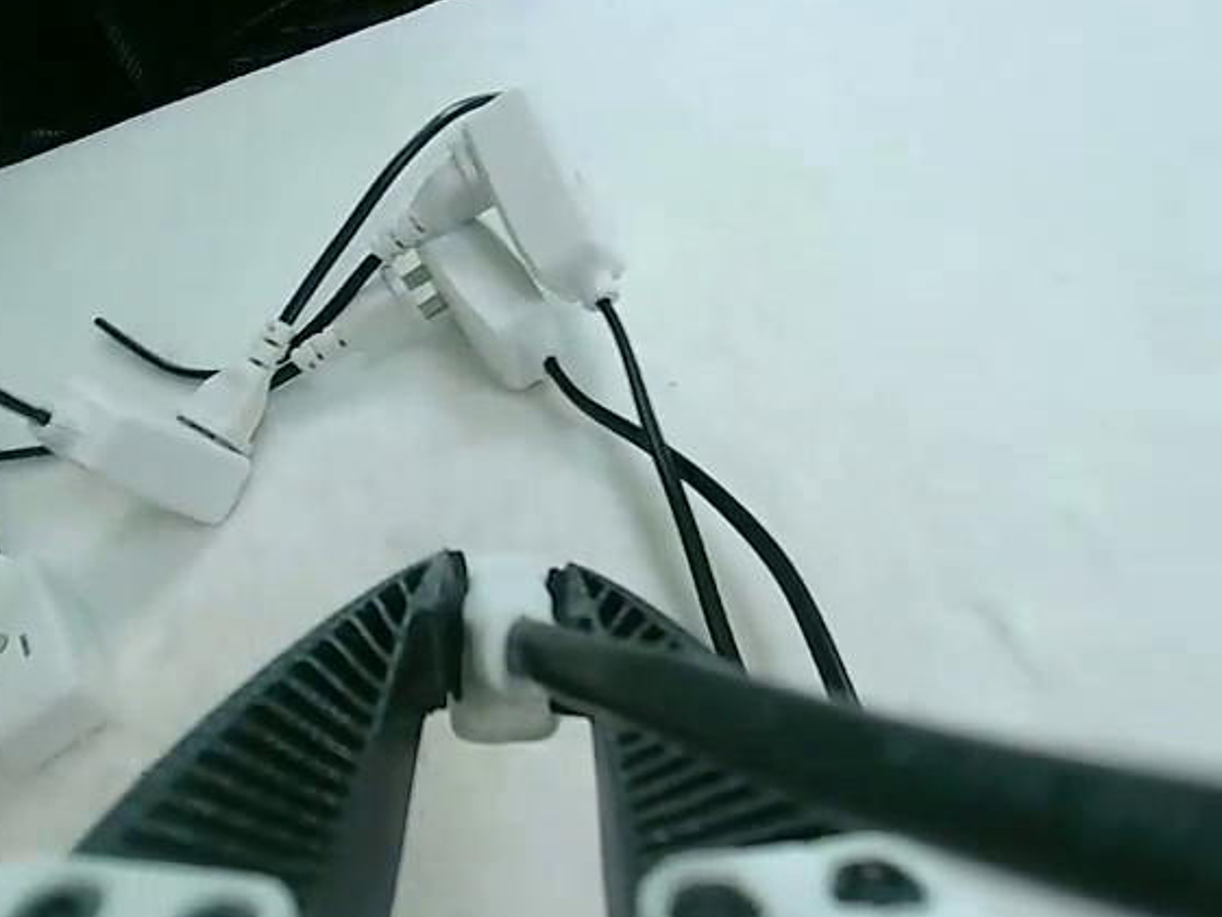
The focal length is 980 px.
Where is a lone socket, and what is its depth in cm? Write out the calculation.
Position in the image: (14, 665)
Edges: (3, 555), (39, 761)
Apparent size = sqrt((39 - 3)^2 + (761 - 555)^2) = 209 px
True size: about 5.3 cm
Depth = focal length * true size / apparent size = 980 * 5.3 / 209 = 24.9 cm
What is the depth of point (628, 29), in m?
0.346
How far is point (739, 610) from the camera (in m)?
0.221
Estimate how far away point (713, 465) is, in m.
0.243
